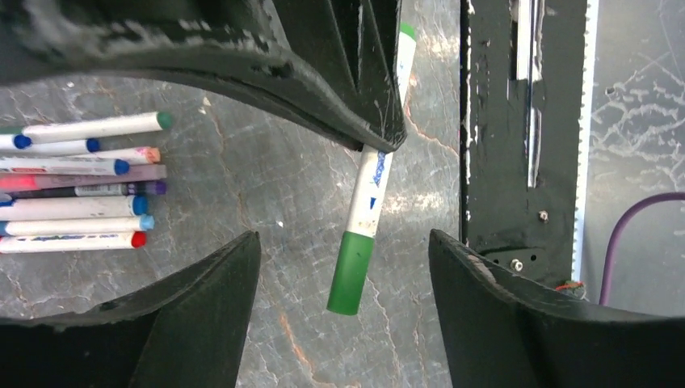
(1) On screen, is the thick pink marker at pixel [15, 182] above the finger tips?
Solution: yes
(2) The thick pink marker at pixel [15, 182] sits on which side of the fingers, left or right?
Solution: left
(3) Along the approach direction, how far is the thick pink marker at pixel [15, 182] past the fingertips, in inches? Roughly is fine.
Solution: about 3 inches
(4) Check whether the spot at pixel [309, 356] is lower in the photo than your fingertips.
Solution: yes
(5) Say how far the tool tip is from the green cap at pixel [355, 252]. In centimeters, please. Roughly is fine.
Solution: about 2 centimeters
